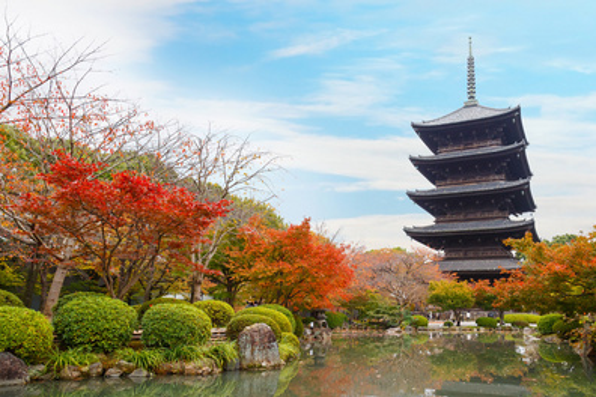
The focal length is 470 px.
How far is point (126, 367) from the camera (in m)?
8.543
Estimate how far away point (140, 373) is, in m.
8.516
